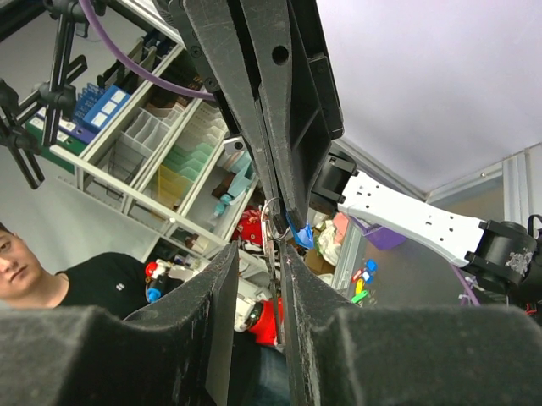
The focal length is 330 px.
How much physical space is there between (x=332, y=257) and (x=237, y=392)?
1178 millimetres

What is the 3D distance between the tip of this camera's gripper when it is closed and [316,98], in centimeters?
9.5

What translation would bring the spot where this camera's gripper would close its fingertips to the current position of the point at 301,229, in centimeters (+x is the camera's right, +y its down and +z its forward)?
(2.0, -0.8, 0.8)

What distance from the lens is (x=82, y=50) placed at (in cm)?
233.2

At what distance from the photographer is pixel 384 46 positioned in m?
0.57

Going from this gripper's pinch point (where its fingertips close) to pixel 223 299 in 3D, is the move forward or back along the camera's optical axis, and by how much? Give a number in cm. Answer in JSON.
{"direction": "back", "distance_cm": 5.0}

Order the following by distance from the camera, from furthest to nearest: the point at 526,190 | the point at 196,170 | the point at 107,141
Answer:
the point at 196,170
the point at 107,141
the point at 526,190

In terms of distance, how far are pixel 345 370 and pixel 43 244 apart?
2533mm

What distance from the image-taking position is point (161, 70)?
2298 mm

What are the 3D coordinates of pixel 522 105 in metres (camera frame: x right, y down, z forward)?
(0.435, -0.174, 0.572)

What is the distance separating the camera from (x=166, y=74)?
7.769ft

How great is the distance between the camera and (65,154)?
5.896 ft

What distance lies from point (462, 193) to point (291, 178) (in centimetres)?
71.7

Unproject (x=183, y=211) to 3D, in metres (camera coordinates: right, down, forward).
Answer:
(-0.546, 0.038, 2.022)

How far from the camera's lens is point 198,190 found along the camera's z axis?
2.11 metres

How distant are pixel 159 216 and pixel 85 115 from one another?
30.46 inches

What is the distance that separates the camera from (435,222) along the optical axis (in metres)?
0.46

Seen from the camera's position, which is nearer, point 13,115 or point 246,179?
point 13,115

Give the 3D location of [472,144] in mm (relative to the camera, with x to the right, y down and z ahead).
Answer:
(408, -124, 673)

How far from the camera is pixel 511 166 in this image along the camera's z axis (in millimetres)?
652

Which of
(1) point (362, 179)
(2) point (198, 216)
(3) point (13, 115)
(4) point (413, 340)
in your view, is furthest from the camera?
(2) point (198, 216)

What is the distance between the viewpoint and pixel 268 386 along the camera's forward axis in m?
1.05

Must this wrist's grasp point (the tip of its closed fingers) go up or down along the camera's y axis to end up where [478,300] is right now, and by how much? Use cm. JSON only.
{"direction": "down", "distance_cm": 14.4}

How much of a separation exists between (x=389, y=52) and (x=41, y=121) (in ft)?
2.43

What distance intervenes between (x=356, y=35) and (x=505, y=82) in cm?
26.2

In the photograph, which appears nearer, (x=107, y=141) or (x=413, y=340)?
(x=413, y=340)
